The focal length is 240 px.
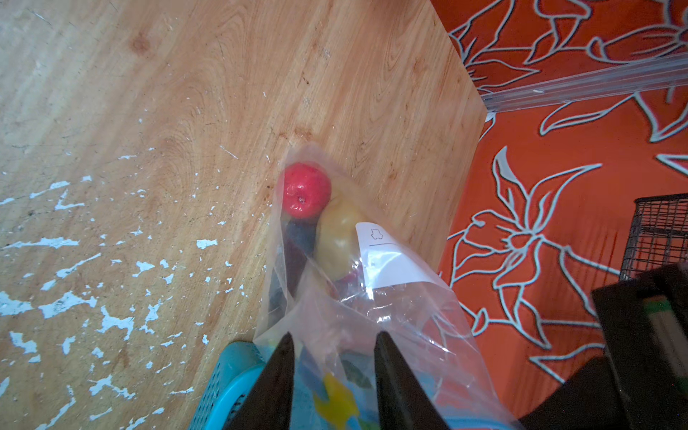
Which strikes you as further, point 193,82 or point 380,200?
point 380,200

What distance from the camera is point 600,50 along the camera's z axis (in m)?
0.443

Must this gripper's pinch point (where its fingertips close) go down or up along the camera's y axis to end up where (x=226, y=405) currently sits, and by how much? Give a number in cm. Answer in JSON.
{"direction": "down", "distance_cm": 9.0}

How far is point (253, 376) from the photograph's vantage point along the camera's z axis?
19.2 cm

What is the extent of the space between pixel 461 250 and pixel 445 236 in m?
0.050

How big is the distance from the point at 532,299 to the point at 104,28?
2.213 feet

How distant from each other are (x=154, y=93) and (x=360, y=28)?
27.6 cm

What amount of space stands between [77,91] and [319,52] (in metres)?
0.240

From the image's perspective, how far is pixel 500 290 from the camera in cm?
48.6

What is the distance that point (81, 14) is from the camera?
18.5 centimetres

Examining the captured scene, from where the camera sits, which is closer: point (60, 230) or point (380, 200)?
point (60, 230)

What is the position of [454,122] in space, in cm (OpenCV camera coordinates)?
(25.9, -17.2, 52.3)

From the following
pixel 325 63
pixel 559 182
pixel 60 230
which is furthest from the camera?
pixel 559 182

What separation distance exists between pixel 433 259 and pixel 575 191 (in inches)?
11.36

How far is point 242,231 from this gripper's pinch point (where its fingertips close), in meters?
0.214

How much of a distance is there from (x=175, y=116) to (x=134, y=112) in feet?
0.098

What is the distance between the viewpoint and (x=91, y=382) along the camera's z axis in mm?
215

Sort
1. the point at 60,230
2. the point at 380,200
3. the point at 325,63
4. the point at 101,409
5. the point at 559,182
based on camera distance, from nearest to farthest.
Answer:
the point at 60,230 < the point at 101,409 < the point at 325,63 < the point at 380,200 < the point at 559,182

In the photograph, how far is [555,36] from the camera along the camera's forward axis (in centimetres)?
45.2

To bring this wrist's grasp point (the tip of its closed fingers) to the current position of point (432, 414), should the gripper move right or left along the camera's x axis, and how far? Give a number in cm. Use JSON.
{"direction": "right", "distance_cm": 2.5}

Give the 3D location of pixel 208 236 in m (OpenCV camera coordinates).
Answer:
(-0.136, 0.030, 0.258)

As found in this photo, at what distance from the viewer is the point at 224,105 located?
253 millimetres

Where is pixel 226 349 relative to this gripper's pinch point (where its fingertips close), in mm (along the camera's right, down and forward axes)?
(-122, 100, 177)

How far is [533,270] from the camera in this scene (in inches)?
18.11

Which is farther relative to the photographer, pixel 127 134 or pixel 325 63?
pixel 325 63

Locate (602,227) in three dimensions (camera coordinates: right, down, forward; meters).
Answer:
(0.462, 0.033, 0.417)

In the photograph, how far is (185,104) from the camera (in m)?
0.232
